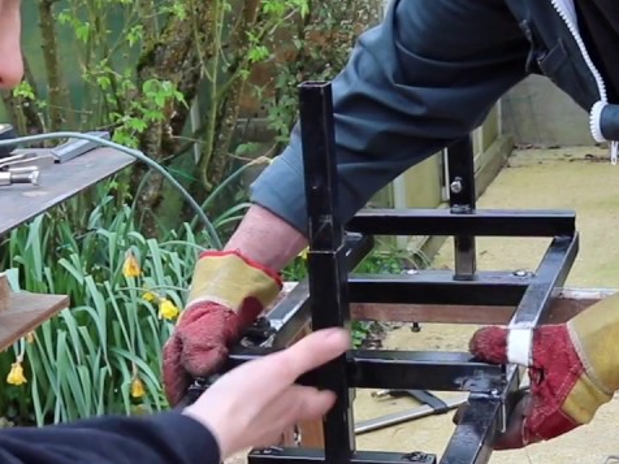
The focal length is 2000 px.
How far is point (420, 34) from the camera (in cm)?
266.1
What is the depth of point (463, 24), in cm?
262.7
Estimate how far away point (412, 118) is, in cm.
270.4
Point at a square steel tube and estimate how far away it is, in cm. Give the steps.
Position in the image: (327, 257)
Edge pixels: (314, 82), (341, 462)
Size in pixels = √((341 − 314)² + (462 − 82)²) = 381 px
Real size ≈ 42.5 cm
Distance = focal length × real size / size in pixels = 2000 × 42.5 / 381 = 223.1 cm
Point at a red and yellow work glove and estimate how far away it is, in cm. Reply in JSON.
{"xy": [574, 367], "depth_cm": 238.3}
